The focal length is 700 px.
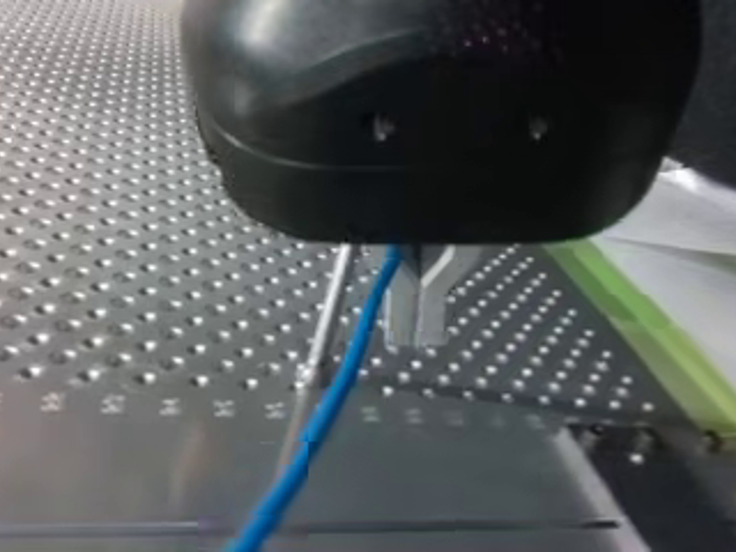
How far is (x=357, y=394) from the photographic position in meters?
0.29

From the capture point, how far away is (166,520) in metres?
0.22

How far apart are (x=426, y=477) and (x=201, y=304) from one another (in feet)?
0.43

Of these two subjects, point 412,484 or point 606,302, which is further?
point 606,302

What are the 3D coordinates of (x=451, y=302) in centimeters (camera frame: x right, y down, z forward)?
(4.6, 1.5, 38.5)

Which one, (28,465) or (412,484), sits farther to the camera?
(412,484)

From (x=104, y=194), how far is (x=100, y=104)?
0.14 meters

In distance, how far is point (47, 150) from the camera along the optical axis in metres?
0.41

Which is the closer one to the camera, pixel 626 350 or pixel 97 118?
pixel 626 350

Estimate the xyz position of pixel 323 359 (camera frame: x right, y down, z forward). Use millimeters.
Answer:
(-19, 35, 292)

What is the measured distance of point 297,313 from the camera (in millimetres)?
335

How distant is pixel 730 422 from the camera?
35.7 cm

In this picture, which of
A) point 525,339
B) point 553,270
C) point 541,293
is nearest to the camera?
point 525,339

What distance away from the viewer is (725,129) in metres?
0.82

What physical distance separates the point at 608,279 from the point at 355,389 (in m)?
0.24

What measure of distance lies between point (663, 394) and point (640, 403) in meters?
0.02

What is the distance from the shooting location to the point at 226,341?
0.993ft

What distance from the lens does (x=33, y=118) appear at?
0.44 metres

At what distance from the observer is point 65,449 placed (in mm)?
229

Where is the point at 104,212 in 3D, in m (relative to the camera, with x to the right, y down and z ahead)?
(-0.138, -0.033, 0.366)

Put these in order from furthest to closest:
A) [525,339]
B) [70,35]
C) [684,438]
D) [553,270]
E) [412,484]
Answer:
[70,35] > [553,270] > [525,339] > [684,438] > [412,484]

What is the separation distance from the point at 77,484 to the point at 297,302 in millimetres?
147

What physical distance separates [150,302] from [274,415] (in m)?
0.08
